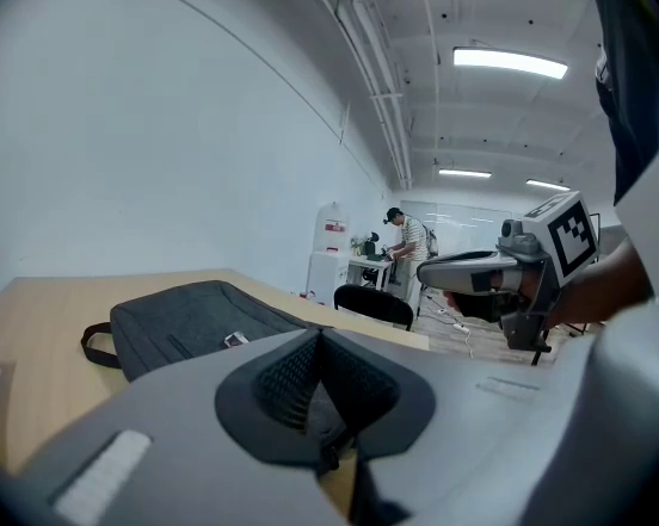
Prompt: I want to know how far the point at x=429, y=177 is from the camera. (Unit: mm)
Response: 3878

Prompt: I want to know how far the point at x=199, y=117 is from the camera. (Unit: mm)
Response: 538

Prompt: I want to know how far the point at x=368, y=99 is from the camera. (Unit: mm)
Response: 2119

